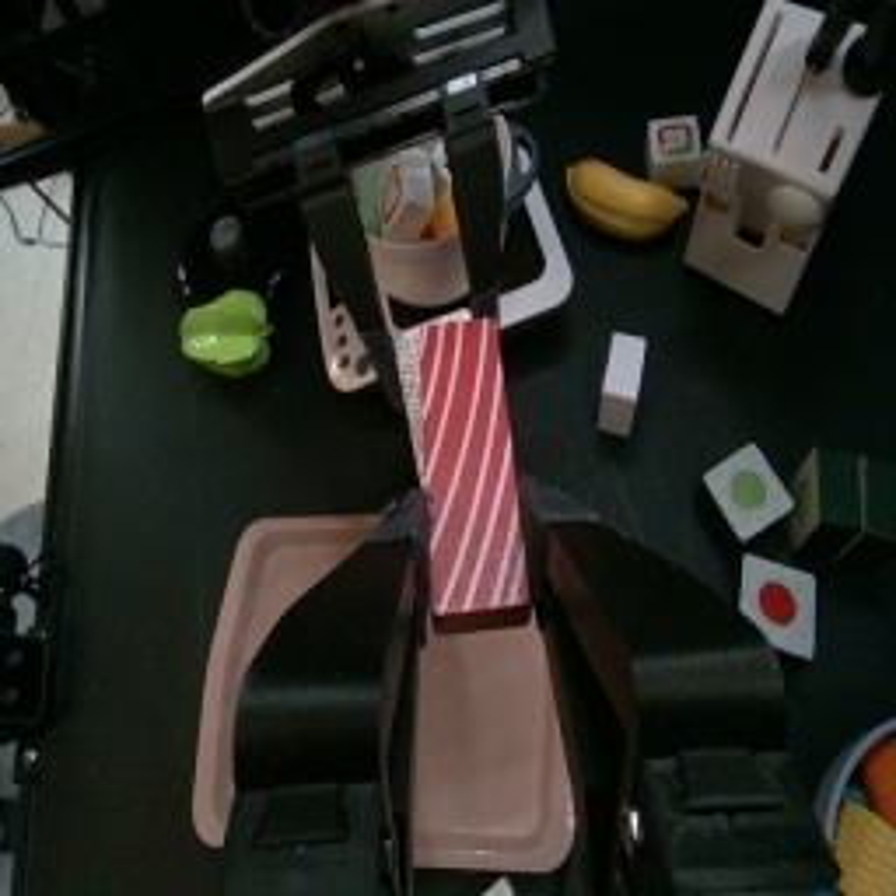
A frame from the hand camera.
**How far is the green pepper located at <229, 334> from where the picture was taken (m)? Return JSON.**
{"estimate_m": 0.440}

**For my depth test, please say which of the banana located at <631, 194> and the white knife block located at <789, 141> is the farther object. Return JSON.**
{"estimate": "banana"}

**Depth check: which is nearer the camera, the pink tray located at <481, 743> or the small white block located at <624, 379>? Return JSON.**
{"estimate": "pink tray"}

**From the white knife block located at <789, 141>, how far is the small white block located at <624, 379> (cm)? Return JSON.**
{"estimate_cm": 14.3}

